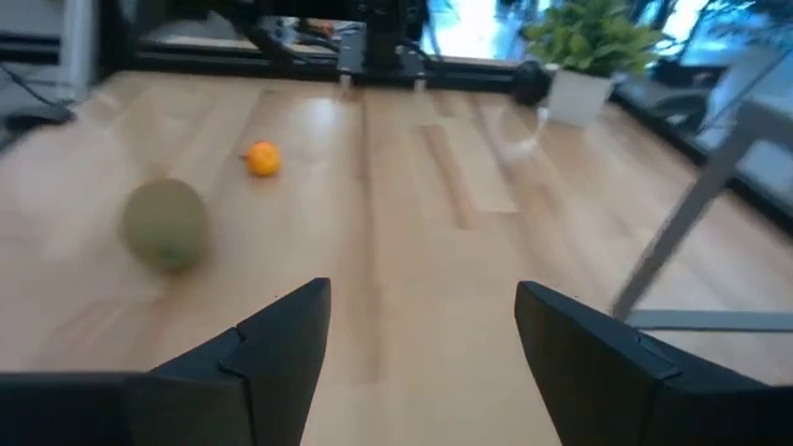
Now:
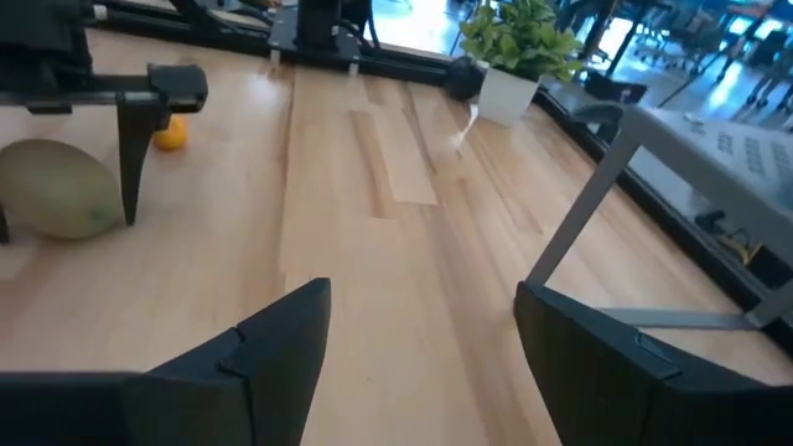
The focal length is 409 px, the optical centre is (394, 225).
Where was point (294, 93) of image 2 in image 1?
[366, 114]
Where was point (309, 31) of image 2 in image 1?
[375, 53]
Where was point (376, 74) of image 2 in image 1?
[441, 88]
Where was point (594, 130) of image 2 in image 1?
[675, 122]
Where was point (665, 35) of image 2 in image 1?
[746, 7]
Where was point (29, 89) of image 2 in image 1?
moved
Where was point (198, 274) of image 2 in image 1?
hidden
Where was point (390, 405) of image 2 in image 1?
[499, 414]
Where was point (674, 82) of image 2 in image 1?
[761, 59]
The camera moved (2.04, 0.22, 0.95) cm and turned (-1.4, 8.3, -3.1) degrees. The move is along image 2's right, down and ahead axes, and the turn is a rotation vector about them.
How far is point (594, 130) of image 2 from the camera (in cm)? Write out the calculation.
Match in image 1: (675, 122)
Lens distortion: small
Corrected for the turn = (675, 122) rotated by (1.4, -8.3, 3.1) degrees = (601, 133)
Shift in x = 601 - 594 = 7 px, too small to triangulate
Depth by eye: about 57.1 cm
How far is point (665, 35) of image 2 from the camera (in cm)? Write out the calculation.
Match in image 1: (746, 7)
Lens distortion: small
Corrected for the turn = (746, 7) rotated by (1.4, -8.3, 3.1) degrees = (667, 34)
Shift in x = 667 - 665 = 2 px, too small to triangulate
Depth by eye: about 334.6 cm
